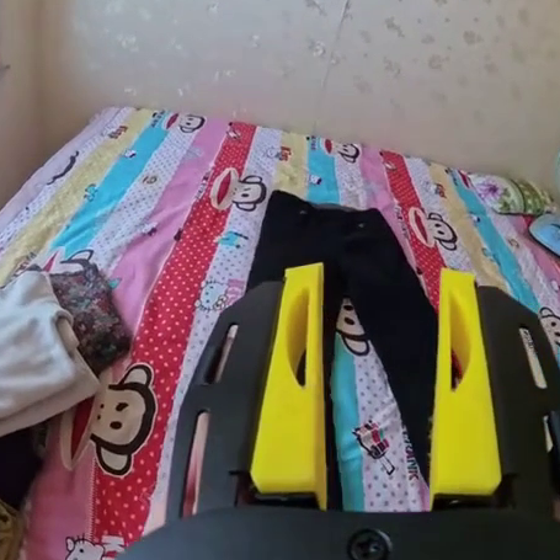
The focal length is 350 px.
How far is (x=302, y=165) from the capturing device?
140.5 centimetres

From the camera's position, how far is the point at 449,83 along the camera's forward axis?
53.33 inches

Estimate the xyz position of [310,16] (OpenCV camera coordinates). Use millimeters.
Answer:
(55, -1112, 1239)

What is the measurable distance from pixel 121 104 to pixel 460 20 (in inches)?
64.68

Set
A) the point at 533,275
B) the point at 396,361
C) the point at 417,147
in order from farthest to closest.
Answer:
the point at 417,147 → the point at 533,275 → the point at 396,361

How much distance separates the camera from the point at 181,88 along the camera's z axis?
150.6 centimetres

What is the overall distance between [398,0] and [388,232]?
103.0 centimetres

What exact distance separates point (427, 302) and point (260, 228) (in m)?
0.554

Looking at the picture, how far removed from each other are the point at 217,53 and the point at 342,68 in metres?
0.570

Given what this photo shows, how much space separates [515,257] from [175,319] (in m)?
1.269

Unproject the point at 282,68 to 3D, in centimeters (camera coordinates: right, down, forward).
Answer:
(-4.0, -94.0, 141.4)

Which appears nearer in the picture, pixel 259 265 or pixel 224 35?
pixel 259 265

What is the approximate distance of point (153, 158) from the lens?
4.252ft

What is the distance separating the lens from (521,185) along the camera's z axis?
1498mm

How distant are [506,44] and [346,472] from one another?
1.824 meters

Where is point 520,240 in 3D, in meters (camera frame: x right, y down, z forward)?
(1.061, -0.183, 1.290)

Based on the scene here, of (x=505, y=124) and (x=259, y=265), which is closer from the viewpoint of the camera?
(x=259, y=265)

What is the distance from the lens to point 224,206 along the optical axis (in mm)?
1140

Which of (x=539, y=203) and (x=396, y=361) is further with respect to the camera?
(x=539, y=203)

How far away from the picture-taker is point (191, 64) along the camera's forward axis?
4.675 feet

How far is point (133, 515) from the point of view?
50.8 centimetres

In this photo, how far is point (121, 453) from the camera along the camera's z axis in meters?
0.584

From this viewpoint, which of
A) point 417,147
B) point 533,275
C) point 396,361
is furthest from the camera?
point 417,147
